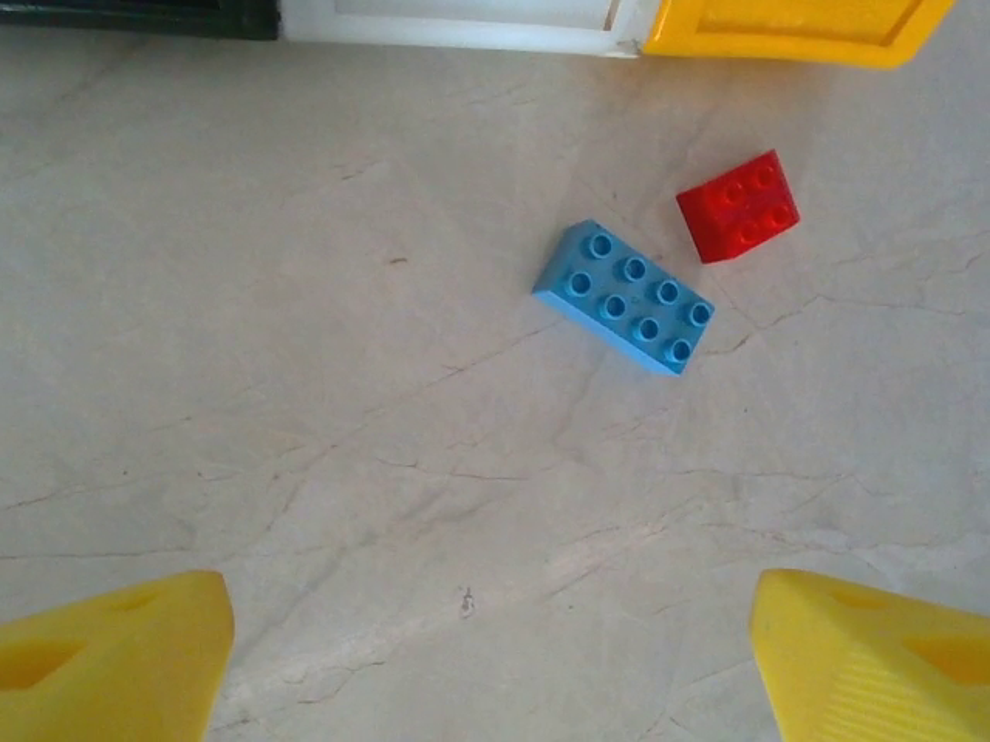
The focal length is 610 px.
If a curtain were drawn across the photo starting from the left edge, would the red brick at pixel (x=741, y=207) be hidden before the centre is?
no
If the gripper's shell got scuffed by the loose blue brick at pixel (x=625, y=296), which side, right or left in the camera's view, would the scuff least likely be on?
left
